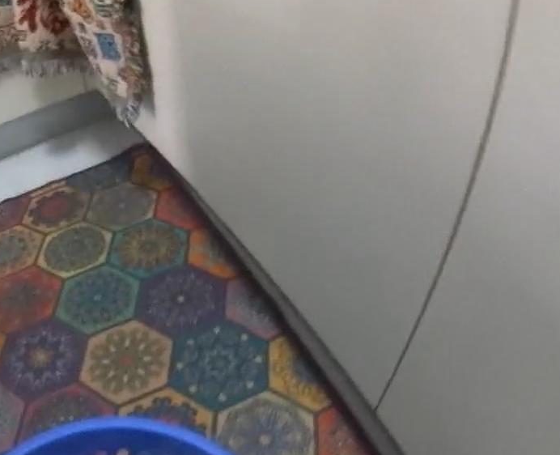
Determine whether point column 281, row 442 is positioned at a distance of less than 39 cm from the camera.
no

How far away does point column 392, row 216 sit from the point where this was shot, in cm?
I'd say 38.6 cm.

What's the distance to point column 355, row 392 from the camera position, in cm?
Roughly 56.7 cm.

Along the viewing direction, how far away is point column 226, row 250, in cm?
It's about 80.6 cm away.

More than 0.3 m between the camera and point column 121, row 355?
yes

